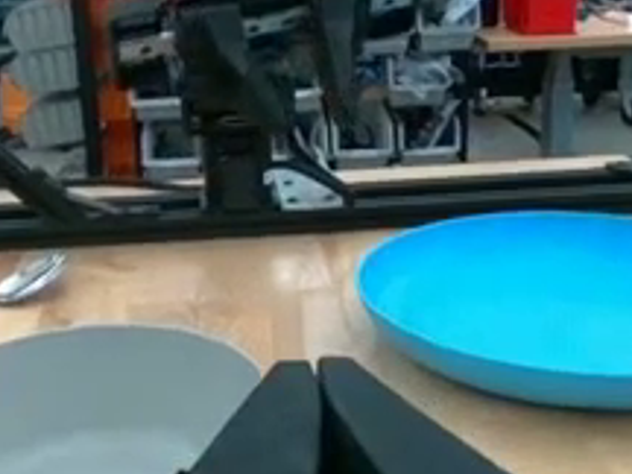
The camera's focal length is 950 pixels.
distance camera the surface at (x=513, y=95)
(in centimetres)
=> roughly 374.9 centimetres
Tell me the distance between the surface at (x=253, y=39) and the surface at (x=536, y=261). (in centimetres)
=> roughly 26.4 centimetres
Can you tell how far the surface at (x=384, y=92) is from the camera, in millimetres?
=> roughly 2323 millimetres
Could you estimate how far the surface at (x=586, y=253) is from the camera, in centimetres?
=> roughly 66.1 centimetres
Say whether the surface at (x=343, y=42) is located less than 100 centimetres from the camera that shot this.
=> yep
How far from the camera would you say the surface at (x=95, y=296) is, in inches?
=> roughly 25.0 inches
